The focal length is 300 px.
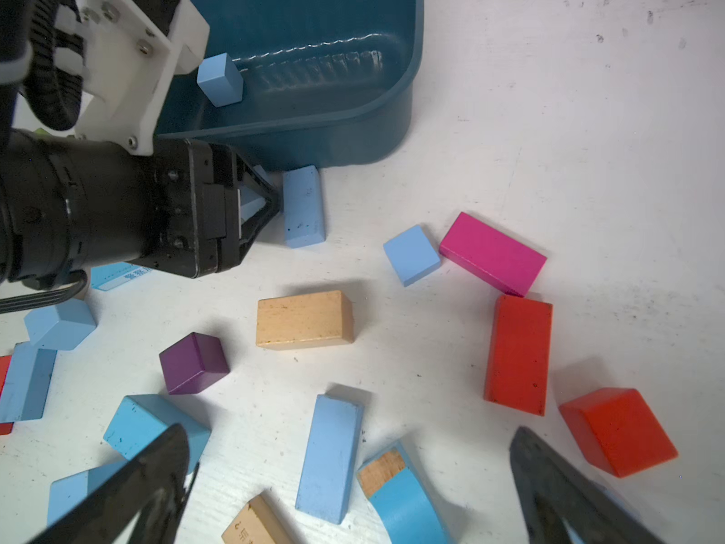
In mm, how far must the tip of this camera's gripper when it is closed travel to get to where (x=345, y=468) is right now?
105

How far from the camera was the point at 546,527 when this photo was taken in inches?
3.17

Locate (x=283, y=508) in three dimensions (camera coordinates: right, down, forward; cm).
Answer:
(-5.1, 14.2, 19.5)

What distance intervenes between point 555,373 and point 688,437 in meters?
0.07

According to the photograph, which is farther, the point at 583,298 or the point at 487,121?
the point at 487,121

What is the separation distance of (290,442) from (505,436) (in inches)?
5.36

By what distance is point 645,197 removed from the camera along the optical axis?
8.34 inches

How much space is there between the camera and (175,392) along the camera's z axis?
0.20m

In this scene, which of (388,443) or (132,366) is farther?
(132,366)

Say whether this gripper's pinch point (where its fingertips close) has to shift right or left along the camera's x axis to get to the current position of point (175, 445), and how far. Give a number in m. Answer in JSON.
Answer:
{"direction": "left", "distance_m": 0.051}

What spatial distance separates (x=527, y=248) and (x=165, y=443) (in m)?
0.21

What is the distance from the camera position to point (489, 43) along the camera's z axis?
0.28 metres

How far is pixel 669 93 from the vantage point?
232mm

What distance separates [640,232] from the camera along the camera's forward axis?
0.21 meters

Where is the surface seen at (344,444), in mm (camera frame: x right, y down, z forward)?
(-11, 98, 186)

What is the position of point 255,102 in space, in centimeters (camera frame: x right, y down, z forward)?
(-10.9, -15.9, 30.3)

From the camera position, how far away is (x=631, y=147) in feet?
0.74

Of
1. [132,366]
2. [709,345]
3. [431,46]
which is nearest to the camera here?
[709,345]

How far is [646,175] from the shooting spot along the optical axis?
217 millimetres

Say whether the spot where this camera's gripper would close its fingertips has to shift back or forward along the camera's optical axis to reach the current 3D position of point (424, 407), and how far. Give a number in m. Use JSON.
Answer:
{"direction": "forward", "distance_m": 0.102}

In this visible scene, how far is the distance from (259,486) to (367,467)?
3.19 inches

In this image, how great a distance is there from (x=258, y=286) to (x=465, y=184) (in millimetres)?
179

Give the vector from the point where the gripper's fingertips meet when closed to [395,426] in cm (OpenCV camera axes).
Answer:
(2.4, 4.2, 10.2)

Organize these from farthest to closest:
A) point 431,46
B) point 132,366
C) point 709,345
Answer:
point 431,46, point 132,366, point 709,345

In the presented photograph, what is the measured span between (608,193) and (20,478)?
486mm

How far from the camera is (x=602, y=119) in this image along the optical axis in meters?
0.23

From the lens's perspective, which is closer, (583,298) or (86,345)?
(583,298)
